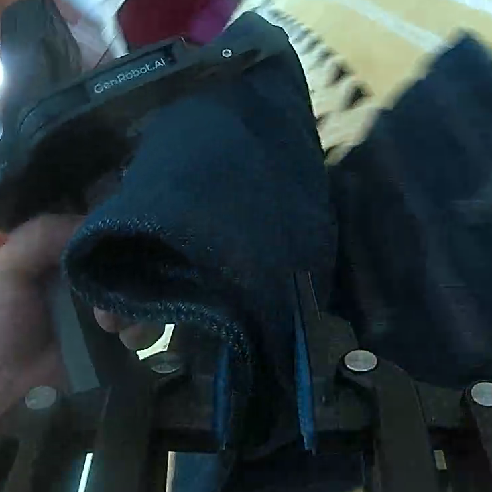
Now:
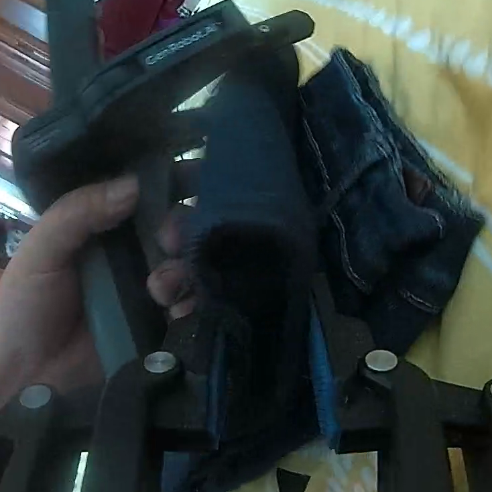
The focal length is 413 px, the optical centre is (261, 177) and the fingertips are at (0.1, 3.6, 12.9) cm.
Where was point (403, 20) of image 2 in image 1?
out of view
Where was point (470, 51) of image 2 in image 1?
out of view
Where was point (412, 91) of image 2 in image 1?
out of view
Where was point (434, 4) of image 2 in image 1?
out of view
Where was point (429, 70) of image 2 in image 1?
out of view
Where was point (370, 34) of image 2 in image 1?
[487, 22]
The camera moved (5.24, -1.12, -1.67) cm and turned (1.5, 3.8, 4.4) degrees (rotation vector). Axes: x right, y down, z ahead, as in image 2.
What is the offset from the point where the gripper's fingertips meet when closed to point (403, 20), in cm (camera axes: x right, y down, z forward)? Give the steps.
Same point in image 1: out of view, so can't triangulate
Depth ~ 21.8 cm
Right of the camera ~ 8.3 cm
Down from the camera ~ -9.1 cm
Offset = (right, down, depth) - fingertips = (8.3, -9.1, 21.8) - (0.1, 3.6, 12.9) = (8.2, -12.7, 8.9) cm
Between the fingers? no
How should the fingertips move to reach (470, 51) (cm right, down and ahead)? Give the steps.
Same point in image 1: out of view, so can't triangulate
Depth ~ 15.9 cm
Right of the camera ~ 9.2 cm
Down from the camera ~ -5.5 cm
Offset = (right, down, depth) - fingertips = (9.2, -5.5, 15.9) - (0.1, 3.6, 12.9) = (9.1, -9.1, 3.0) cm
Between the fingers? no
